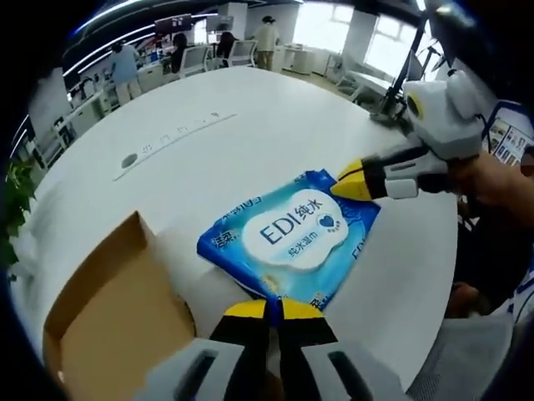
<question>Let's figure out how wide the blue wet-wipe pack at (x=289, y=236) is. (in m)</question>
<answer>~0.112 m.</answer>
<question>What depth does the camera see the white table at (x=209, y=159) at? (in m)</question>
<answer>~0.253 m.</answer>
<question>How far from the camera would you say the blue wet-wipe pack at (x=289, y=236) is? (in m)</question>
<answer>~0.150 m.</answer>
<question>how far between the blue wet-wipe pack at (x=289, y=236) and the white table at (x=209, y=159)
(in m)</question>
<answer>~0.189 m.</answer>
